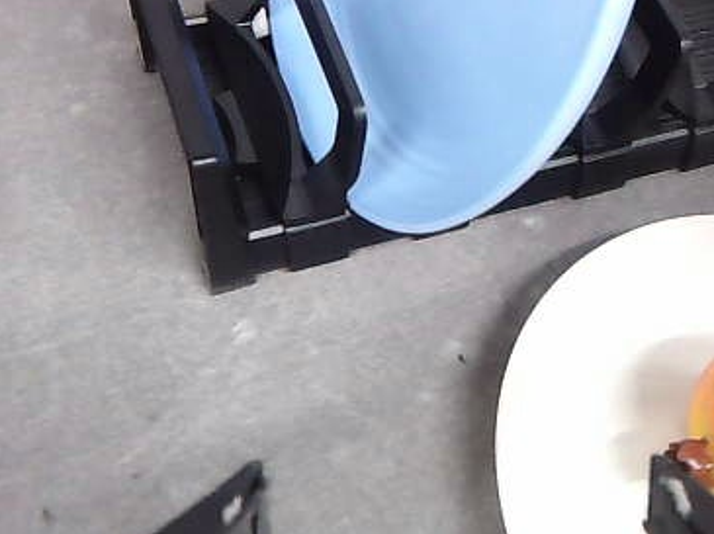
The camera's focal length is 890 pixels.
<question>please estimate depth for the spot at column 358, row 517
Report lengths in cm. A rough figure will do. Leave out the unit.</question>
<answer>30</answer>
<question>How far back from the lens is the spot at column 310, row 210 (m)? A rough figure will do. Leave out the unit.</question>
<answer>0.32</answer>
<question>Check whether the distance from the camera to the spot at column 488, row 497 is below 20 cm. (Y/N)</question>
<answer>N.</answer>
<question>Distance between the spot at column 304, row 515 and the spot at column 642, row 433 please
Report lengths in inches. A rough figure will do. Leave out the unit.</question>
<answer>5</answer>
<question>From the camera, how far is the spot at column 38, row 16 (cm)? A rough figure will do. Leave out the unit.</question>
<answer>39</answer>
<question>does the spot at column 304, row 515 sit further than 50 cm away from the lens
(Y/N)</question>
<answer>N.</answer>
